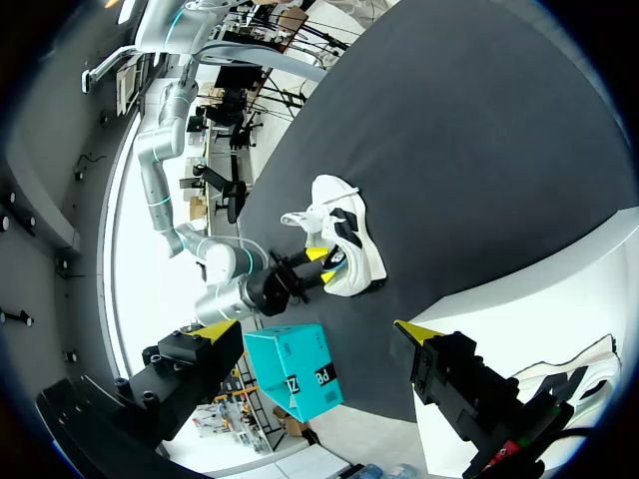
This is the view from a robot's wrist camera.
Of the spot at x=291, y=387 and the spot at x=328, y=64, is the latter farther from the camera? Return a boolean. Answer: True
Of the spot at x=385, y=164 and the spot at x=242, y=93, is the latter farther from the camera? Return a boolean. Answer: True
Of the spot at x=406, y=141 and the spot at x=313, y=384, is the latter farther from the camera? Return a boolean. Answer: True
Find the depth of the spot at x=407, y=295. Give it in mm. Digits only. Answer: 369
